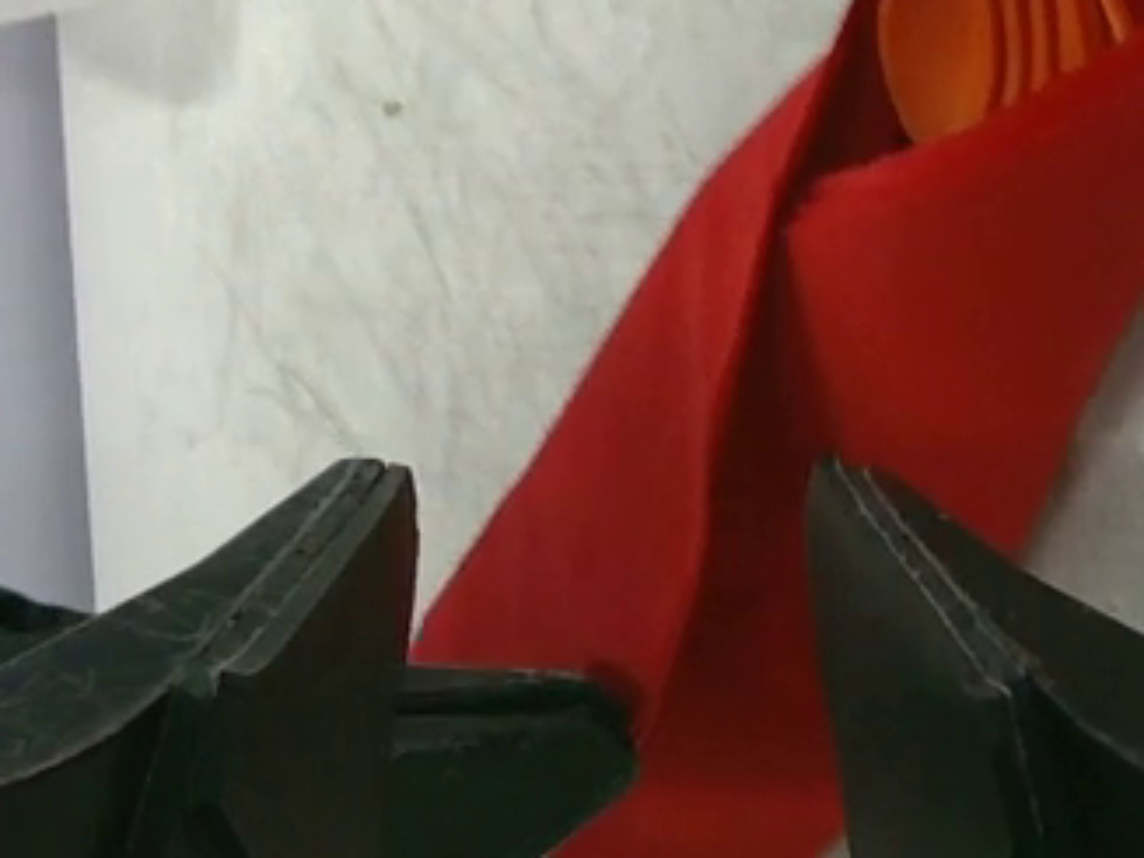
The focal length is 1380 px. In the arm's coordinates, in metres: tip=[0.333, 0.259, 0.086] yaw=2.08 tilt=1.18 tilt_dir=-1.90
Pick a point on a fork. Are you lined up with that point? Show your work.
Fork: pixel (995, 5)
Going straight down, the gripper lands at: (982, 417)
Gap right in the image: about -0.001 m
Gap up in the image: about 0.054 m
Image right, in the arm's axes = (cos(yaw), sin(yaw)) = (cos(2.08), sin(2.08)) = (-0.487, 0.873)
Image up, in the arm's axes = (-sin(yaw), cos(yaw)) = (-0.873, -0.487)
Move = gap right * image right + gap up * image up = -0.001 * (-0.487, 0.873) + 0.054 * (-0.873, -0.487) = (-0.047, -0.027) m
Target = tip + move = (0.333, 0.259) + (-0.047, -0.027) = (0.286, 0.232) m
Distance to move = sqrt((-0.047)^2 + (-0.027)^2) = 0.054 m
Lined up (within 0.02 m)? 0.054 >= 0.02, so no
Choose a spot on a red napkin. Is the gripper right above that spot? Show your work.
Red napkin: pixel (893, 306)
Going straight down, the gripper lands at: (982, 417)
Gap right in the image: about -0.005 m
Gap up in the image: about 0.015 m
Image right, in the arm's axes = (cos(yaw), sin(yaw)) = (cos(2.08), sin(2.08)) = (-0.487, 0.873)
Image up, in the arm's axes = (-sin(yaw), cos(yaw)) = (-0.873, -0.487)
Move = gap right * image right + gap up * image up = -0.005 * (-0.487, 0.873) + 0.015 * (-0.873, -0.487) = (-0.011, -0.012) m
Target = tip + move = (0.333, 0.259) + (-0.011, -0.012) = (0.322, 0.247) m
Distance to move = sqrt((-0.011)^2 + (-0.012)^2) = 0.016 m
Lined up (within 0.02 m)? 0.016 < 0.02, so yes
